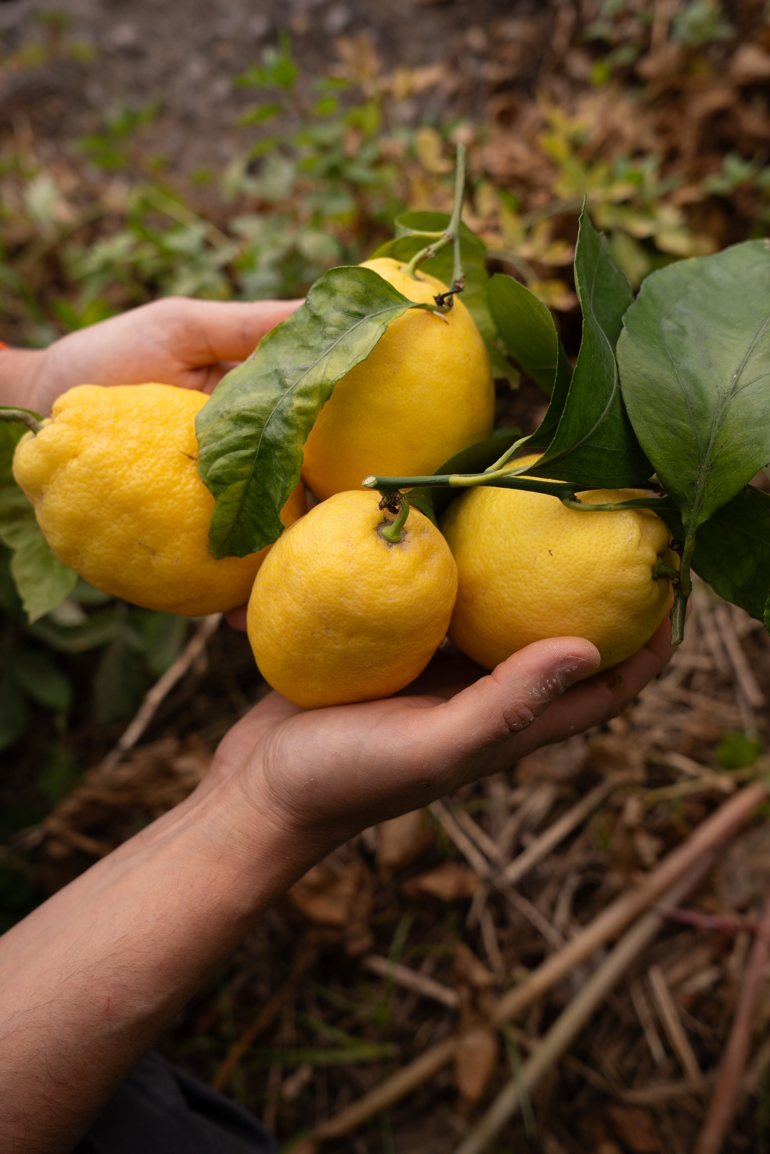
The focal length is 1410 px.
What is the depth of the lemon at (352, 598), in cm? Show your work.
Endpoints: (352, 490), (352, 702)
True size ~ 7.3 cm
Size in pixels = 702 - 490 = 212 px
Distance = focal length * true size / size in pixels = 1410 * 7.3 / 212 = 48.6 cm
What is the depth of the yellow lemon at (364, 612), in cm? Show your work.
Endpoints: (352, 490), (352, 702)
True size ~ 7.3 cm
Size in pixels = 702 - 490 = 212 px
Distance = focal length * true size / size in pixels = 1410 * 7.3 / 212 = 48.6 cm
